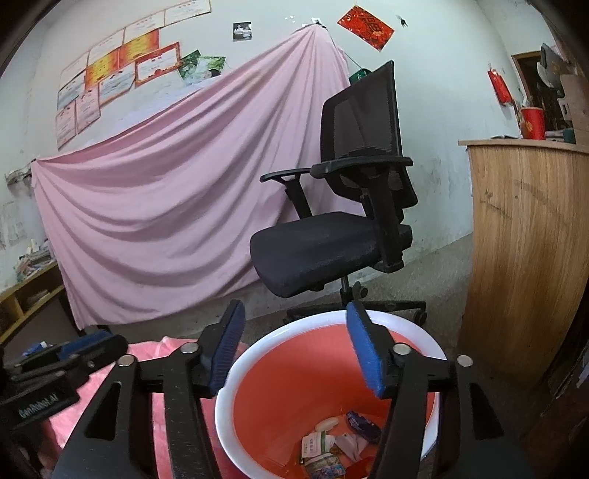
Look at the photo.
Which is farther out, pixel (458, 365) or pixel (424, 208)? pixel (424, 208)
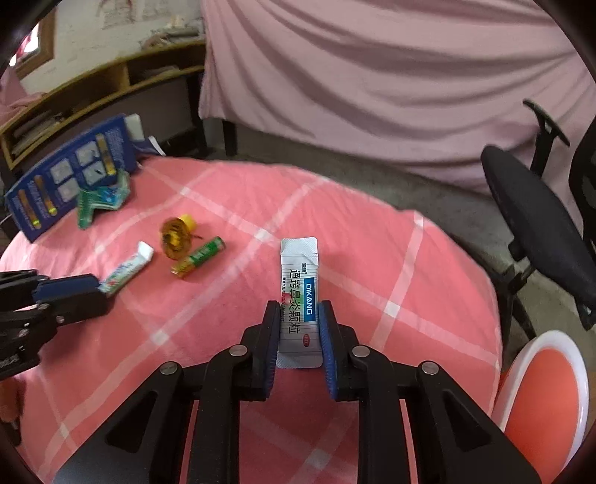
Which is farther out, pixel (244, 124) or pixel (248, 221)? pixel (244, 124)
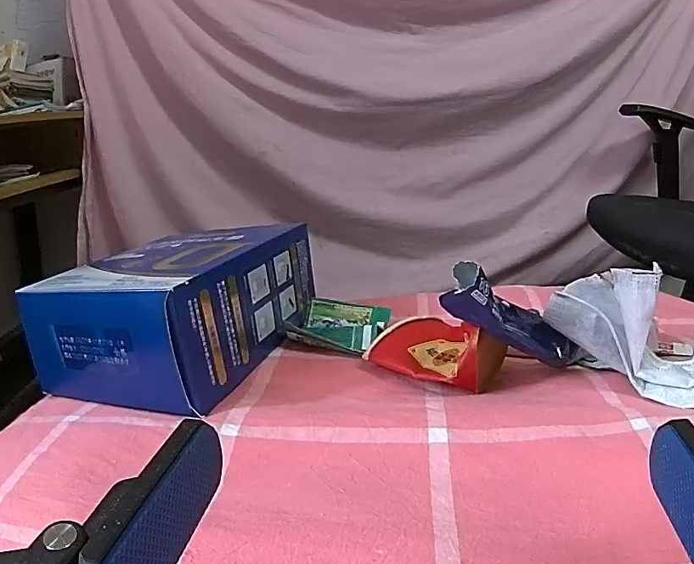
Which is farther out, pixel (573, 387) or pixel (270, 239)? pixel (270, 239)
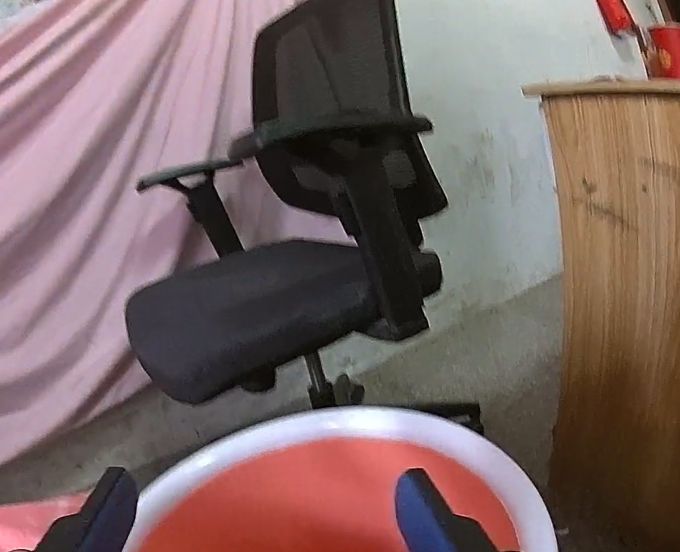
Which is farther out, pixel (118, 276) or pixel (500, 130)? pixel (500, 130)
